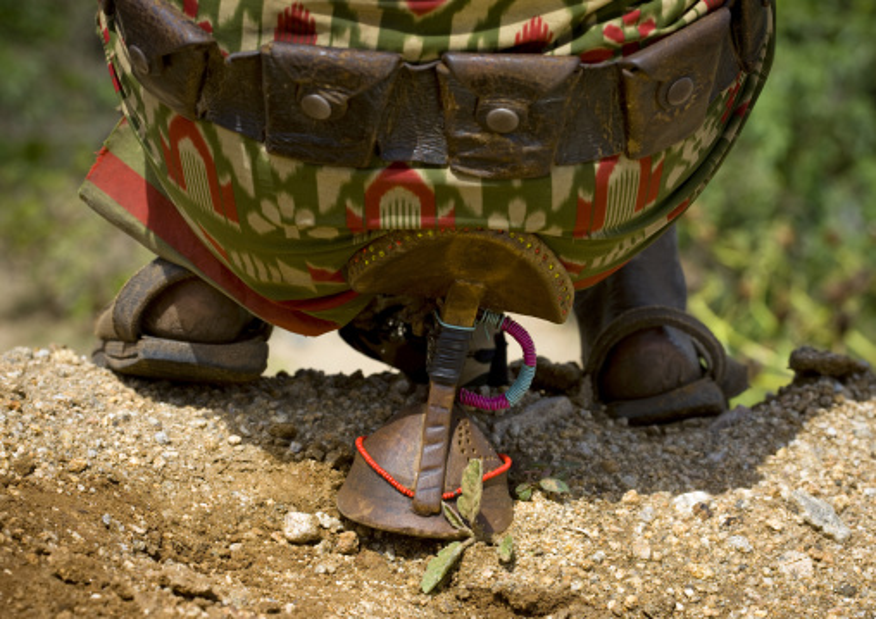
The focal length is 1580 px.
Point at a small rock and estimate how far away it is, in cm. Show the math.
Pixel: (821, 516)
Edge pixels: (792, 492), (847, 538)
Span in pixels = sqrt((847 - 792)**2 + (538 - 492)**2) = 72 px
Actual span ~ 4.8 cm
Depth = focal length * actual span / span in pixels = 1580 * 4.8 / 72 = 105.3 cm
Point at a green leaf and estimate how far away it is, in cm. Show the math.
Pixel: (471, 492)
Edge pixels: (469, 523), (475, 461)
Span in pixels = sqrt((475 - 469)**2 + (523 - 461)**2) = 62 px
Actual span ~ 3.9 cm
Depth = focal length * actual span / span in pixels = 1580 * 3.9 / 62 = 99.4 cm
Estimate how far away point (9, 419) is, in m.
1.044
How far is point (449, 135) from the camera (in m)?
0.890
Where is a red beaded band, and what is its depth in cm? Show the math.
Pixel: (411, 492)
Edge pixels: (368, 464), (506, 471)
Span in pixels = sqrt((506 - 368)**2 + (471 - 464)**2) = 138 px
Actual span ~ 9.0 cm
Depth = focal length * actual span / span in pixels = 1580 * 9.0 / 138 = 103.0 cm
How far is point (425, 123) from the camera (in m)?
0.892
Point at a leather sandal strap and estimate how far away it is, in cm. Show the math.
Pixel: (657, 321)
Edge pixels: (597, 338), (723, 347)
Span in pixels = sqrt((723 - 597)**2 + (347 - 338)**2) = 126 px
Actual span ~ 9.5 cm
Depth = focal length * actual span / span in pixels = 1580 * 9.5 / 126 = 119.1 cm
